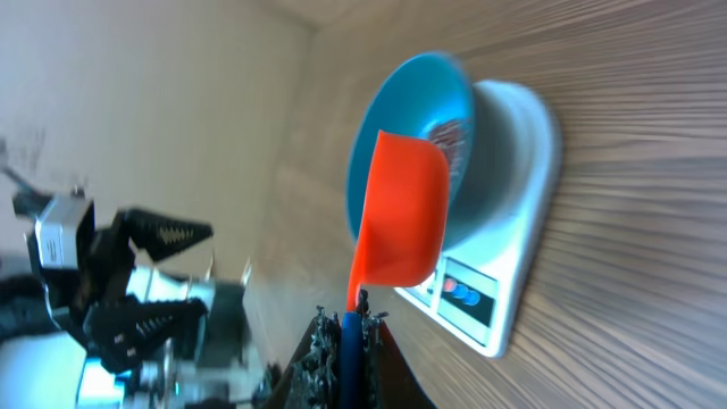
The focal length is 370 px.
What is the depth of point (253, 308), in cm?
96.7
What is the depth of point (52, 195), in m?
0.278
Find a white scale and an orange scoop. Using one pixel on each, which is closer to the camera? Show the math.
White scale: at (468, 294), depth ≈ 30.7 cm
Orange scoop: at (407, 188), depth ≈ 13.0 cm
Comparison: 13.0 < 30.7
Closer to the camera: orange scoop
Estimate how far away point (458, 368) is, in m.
0.324
